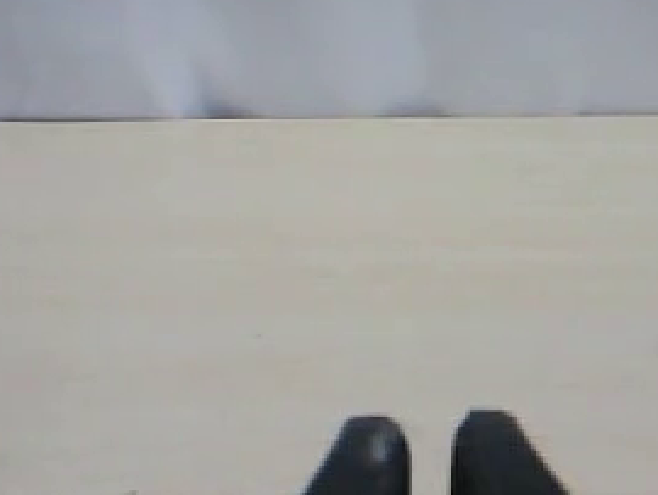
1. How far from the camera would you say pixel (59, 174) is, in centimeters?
65.6 cm
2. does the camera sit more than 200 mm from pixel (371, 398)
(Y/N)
Y
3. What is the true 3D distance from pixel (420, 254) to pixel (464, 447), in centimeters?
46.3 cm
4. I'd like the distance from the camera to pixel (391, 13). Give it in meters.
0.680 m
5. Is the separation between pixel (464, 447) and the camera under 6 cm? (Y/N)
N
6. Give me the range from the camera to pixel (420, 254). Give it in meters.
0.570 m
